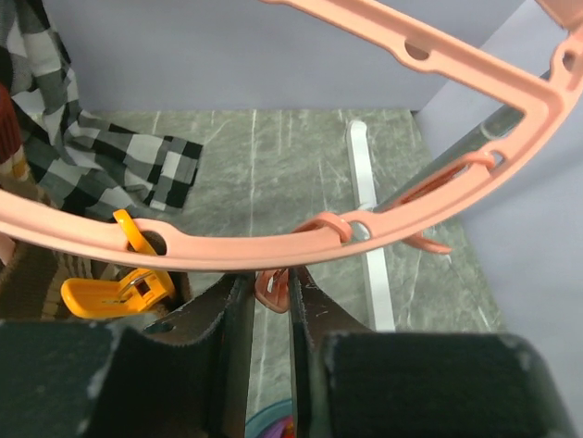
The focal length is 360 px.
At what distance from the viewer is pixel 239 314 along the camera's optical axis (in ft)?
0.280

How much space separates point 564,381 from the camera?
0.544 m

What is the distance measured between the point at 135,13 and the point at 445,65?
0.386m

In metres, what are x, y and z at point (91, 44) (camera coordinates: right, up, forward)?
(-0.232, 0.201, 0.414)

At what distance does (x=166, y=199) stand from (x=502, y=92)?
0.418 m

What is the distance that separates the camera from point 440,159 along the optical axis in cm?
40.0

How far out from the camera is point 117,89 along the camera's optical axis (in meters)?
0.479

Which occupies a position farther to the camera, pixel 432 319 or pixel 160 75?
pixel 432 319

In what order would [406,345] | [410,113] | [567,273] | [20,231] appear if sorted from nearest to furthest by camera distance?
[406,345], [20,231], [567,273], [410,113]

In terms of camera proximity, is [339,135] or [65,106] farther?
[339,135]

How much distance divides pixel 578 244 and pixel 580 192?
0.073 m

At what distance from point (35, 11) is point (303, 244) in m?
0.345

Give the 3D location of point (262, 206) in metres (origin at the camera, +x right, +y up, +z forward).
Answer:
(-0.042, 0.017, 0.526)

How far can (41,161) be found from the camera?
1.407 ft

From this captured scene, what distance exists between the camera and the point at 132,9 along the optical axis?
0.392 m

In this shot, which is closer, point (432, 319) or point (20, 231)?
point (20, 231)

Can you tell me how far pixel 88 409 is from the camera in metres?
0.029

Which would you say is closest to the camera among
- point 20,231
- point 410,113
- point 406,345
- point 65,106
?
point 406,345

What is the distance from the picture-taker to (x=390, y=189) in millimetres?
622

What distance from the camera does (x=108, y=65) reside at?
0.443 meters

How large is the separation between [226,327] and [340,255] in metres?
0.044

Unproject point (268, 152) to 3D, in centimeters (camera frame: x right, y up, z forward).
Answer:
(-3.6, 10.4, 56.8)

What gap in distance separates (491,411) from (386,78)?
659 millimetres
